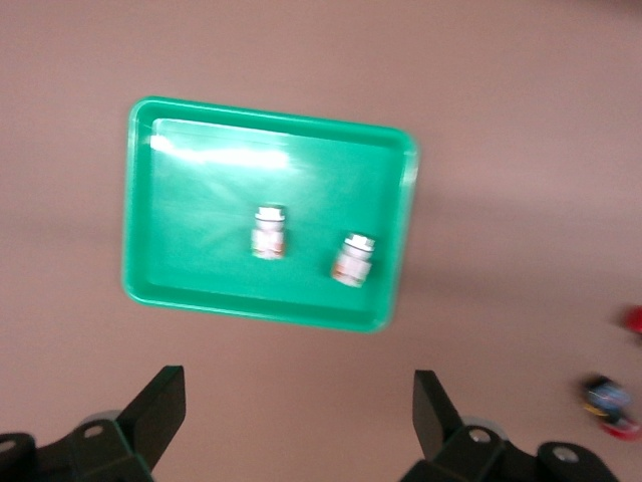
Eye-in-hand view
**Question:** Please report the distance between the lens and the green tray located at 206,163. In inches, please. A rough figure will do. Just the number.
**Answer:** 19

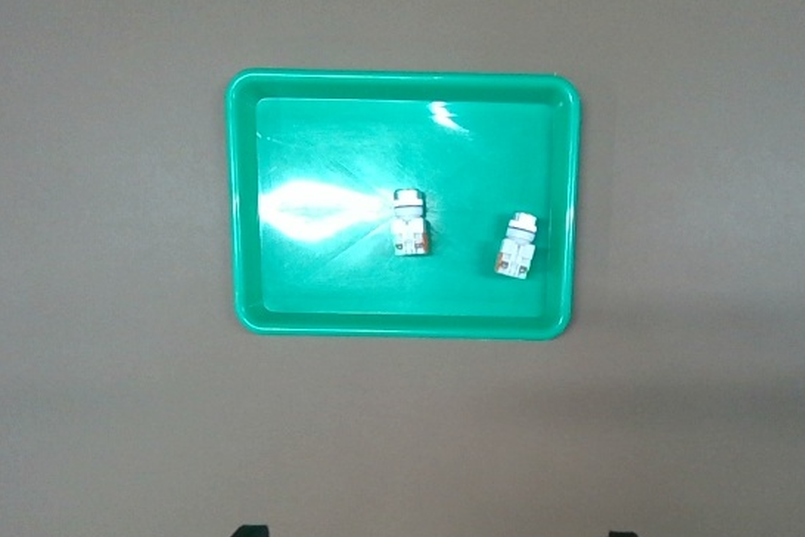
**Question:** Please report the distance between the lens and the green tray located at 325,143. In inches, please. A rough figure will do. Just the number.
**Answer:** 22

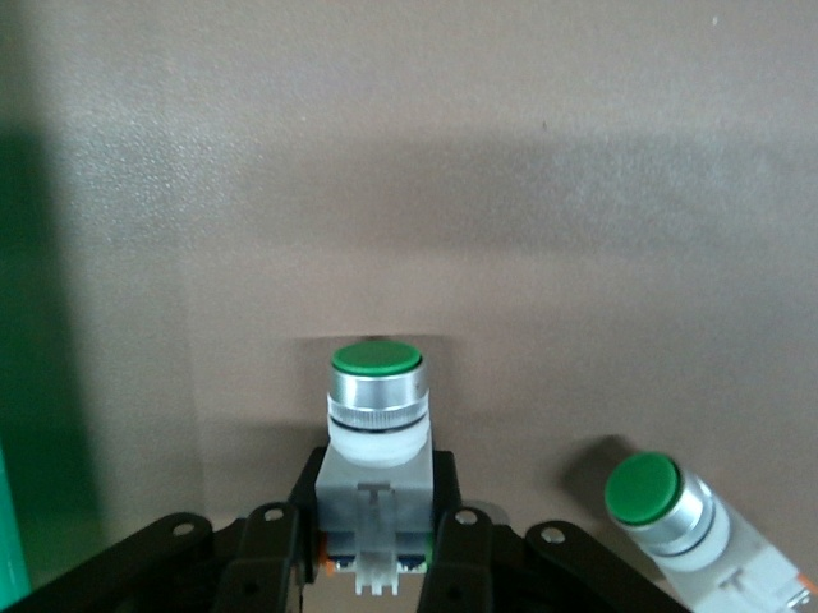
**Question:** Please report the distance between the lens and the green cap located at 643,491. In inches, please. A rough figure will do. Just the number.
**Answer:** 6

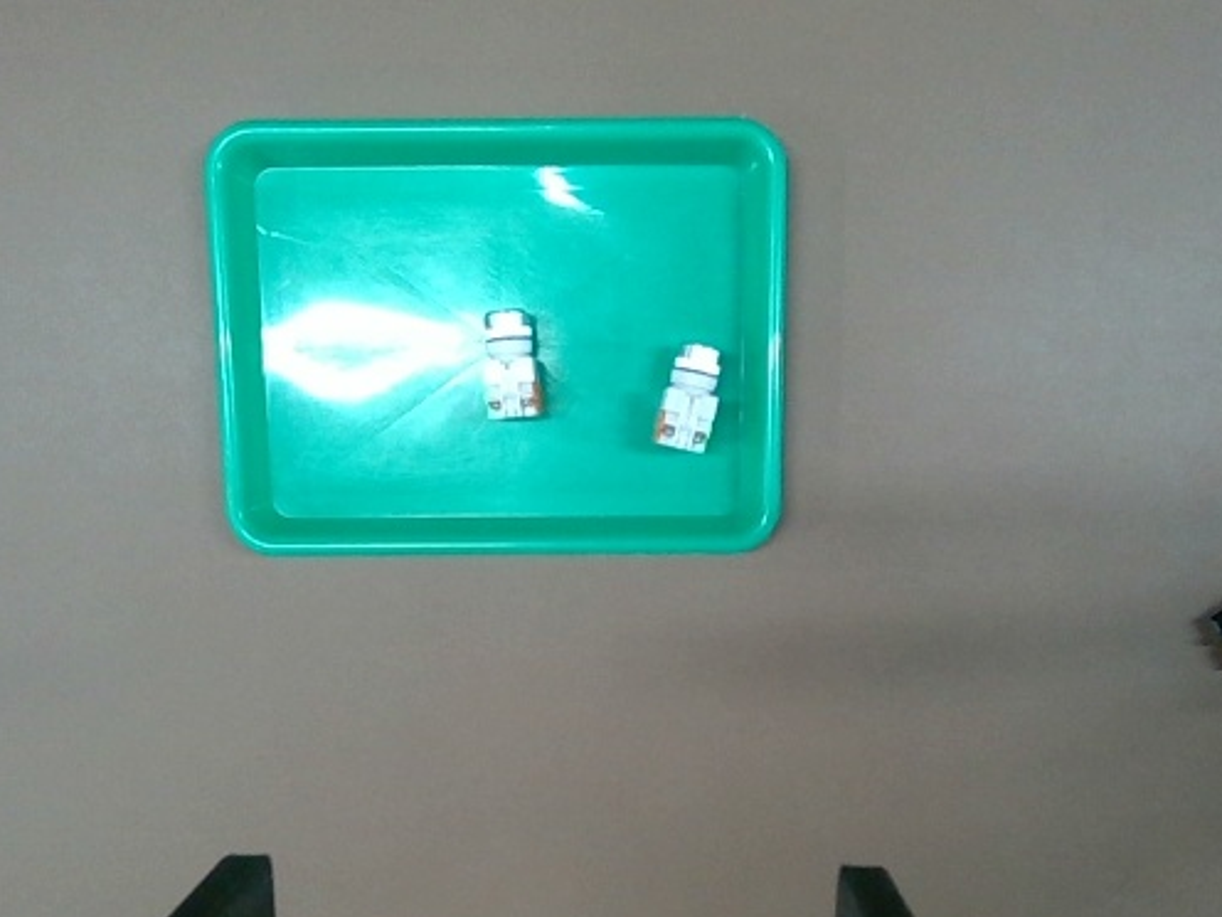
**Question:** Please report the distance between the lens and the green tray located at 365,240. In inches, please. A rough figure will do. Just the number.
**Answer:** 23

